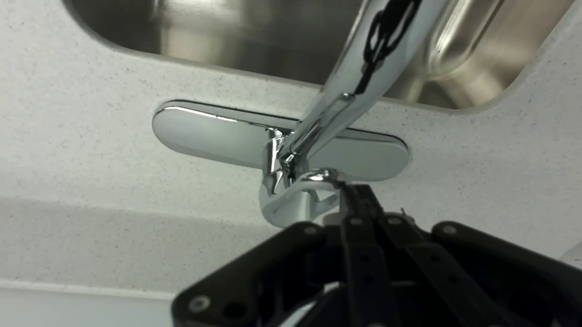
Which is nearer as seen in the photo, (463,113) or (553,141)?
(463,113)

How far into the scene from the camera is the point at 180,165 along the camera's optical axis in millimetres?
359

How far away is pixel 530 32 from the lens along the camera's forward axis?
0.305 metres

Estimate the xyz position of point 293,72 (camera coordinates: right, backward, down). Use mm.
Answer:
(2, -381, -105)

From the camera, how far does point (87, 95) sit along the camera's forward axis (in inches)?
11.82

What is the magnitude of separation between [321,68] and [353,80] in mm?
270

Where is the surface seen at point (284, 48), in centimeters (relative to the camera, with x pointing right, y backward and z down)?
(-0.9, -40.9, -14.2)

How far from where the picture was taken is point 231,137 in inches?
12.51

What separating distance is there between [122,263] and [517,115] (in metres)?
0.426

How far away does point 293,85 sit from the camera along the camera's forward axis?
296 millimetres

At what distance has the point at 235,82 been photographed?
29.3 cm

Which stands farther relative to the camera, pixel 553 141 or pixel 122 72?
pixel 553 141

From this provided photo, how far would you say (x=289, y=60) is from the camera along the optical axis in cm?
39.5

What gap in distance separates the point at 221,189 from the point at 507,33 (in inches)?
13.66

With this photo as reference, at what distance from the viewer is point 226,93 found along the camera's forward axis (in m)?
0.301

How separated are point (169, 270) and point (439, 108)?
0.326 m

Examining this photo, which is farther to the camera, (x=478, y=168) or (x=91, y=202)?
(x=91, y=202)
